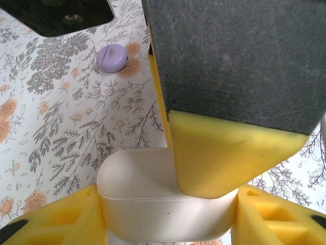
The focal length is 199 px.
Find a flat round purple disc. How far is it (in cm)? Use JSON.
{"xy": [112, 57], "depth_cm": 29.7}
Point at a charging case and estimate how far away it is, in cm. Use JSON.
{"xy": [153, 204], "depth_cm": 7.4}
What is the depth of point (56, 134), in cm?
27.4
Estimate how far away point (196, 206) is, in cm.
7.4
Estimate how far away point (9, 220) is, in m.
0.229
